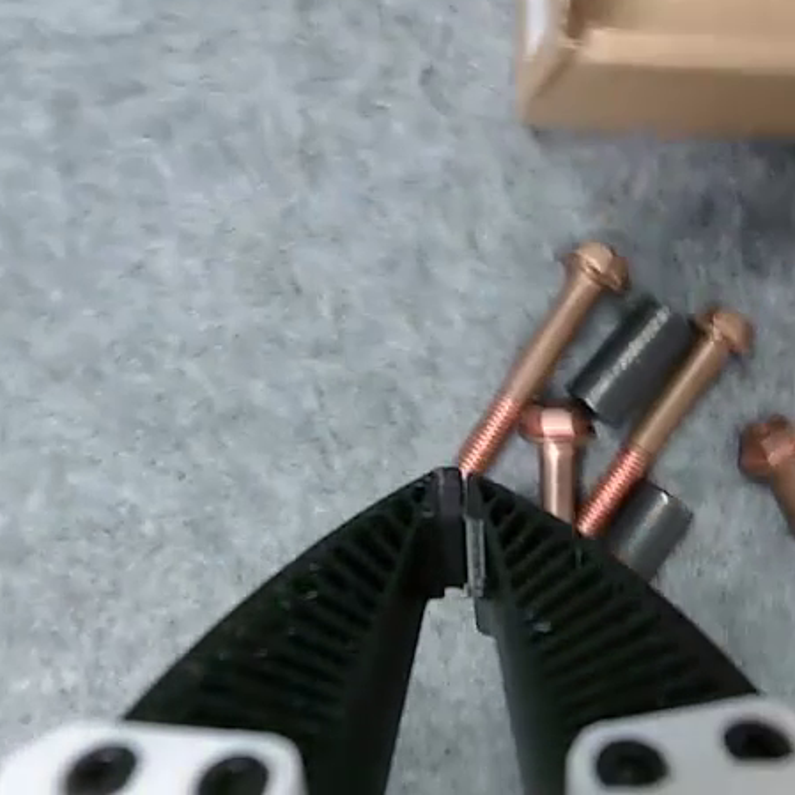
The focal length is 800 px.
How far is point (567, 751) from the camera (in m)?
0.08
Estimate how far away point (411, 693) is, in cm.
22.7
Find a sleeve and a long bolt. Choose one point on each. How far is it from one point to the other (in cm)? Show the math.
Sleeve: at (627, 356), depth: about 20.9 cm
Long bolt: at (544, 358), depth: about 21.1 cm
Offset in the image plane: about 2.2 cm
Depth offset = 21.1 - 20.9 = 0.2 cm
Total distance = sqrt(offset in the image plane^2 + depth offset^2) = sqrt(2.2^2 + 0.2^2) = 2.2 cm
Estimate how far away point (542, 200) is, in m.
0.21
